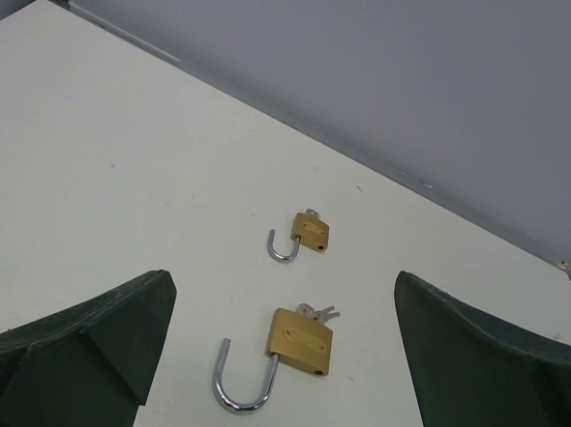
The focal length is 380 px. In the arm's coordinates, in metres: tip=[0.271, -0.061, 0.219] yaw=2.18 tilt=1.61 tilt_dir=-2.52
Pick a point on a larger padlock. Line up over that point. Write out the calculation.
Larger padlock: at (300, 342)
Going straight down, the gripper lands at: (156, 415)
Error right in the picture ≈ 0.119 m
Error up in the picture ≈ 0.083 m
Picture right, in the arm's axes = (cos(yaw), sin(yaw)) = (cos(2.18), sin(2.18)) = (-0.572, 0.820)
Picture up, in the arm's axes = (-sin(yaw), cos(yaw)) = (-0.820, -0.572)
Move = error right × picture right + error up × picture up = 0.119 × (-0.572, 0.820) + 0.083 × (-0.820, -0.572) = (-0.136, 0.050) m
New position = tip + move = (0.271, -0.061) + (-0.136, 0.050) = (0.135, -0.011) m
Length of the move = √((-0.136)² + 0.050²) = 0.145 m
Lined up before the move (within 0.02 m)? 0.145 ≥ 0.02, so no
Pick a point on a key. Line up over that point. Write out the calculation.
Key: at (320, 314)
Going straight down, the gripper lands at: (156, 415)
Error right in the picture ≈ 0.153 m
Error up in the picture ≈ 0.130 m
Picture right, in the arm's axes = (cos(yaw), sin(yaw)) = (cos(2.18), sin(2.18)) = (-0.572, 0.820)
Picture up, in the arm's axes = (-sin(yaw), cos(yaw)) = (-0.820, -0.572)
Move = error right × picture right + error up × picture up = 0.153 × (-0.572, 0.820) + 0.130 × (-0.820, -0.572) = (-0.194, 0.051) m
New position = tip + move = (0.271, -0.061) + (-0.194, 0.051) = (0.077, -0.010) m
Length of the move = √((-0.194)² + 0.051²) = 0.201 m
Lined up before the move (within 0.02 m)? 0.201 ≥ 0.02, so no
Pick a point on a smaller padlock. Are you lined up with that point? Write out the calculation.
Smaller padlock: at (312, 229)
Going straight down, the gripper lands at: (156, 415)
Error right in the picture ≈ 0.135 m
Error up in the picture ≈ 0.241 m
Picture right, in the arm's axes = (cos(yaw), sin(yaw)) = (cos(2.18), sin(2.18)) = (-0.572, 0.820)
Picture up, in the arm's axes = (-sin(yaw), cos(yaw)) = (-0.820, -0.572)
Move = error right × picture right + error up × picture up = 0.135 × (-0.572, 0.820) + 0.241 × (-0.820, -0.572) = (-0.275, -0.027) m
New position = tip + move = (0.271, -0.061) + (-0.275, -0.027) = (-0.004, -0.088) m
Length of the move = √((-0.275)² + (-0.027)²) = 0.276 m
Lined up (within 0.02 m)? 0.276 ≥ 0.02, so no
